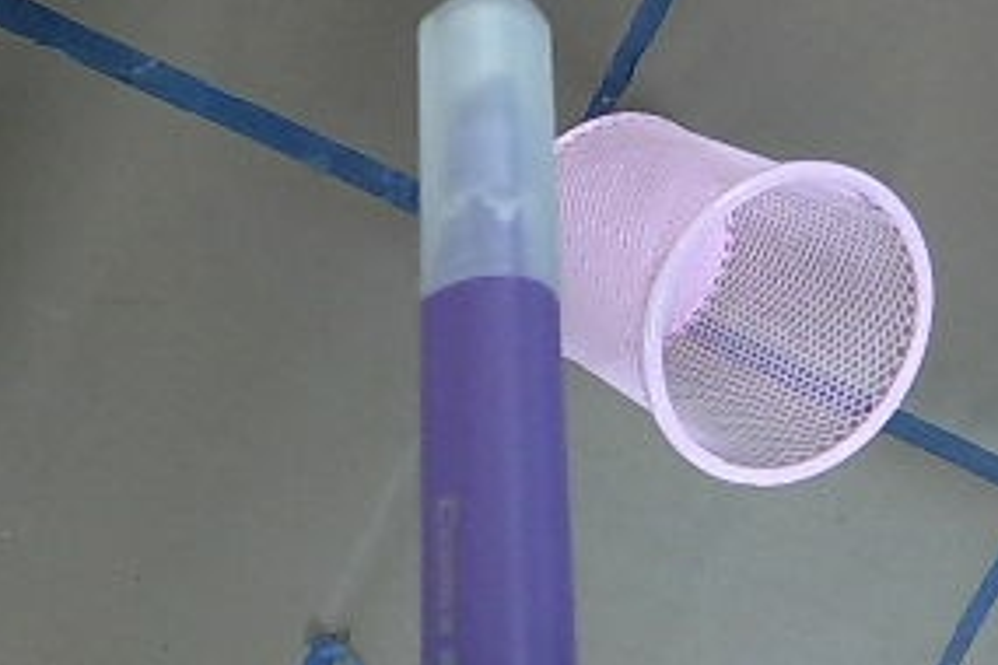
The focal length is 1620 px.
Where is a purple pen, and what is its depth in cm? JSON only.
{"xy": [491, 411], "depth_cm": 16.5}
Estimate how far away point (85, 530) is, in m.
0.485
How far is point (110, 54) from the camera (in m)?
0.454
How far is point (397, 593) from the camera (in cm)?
52.7
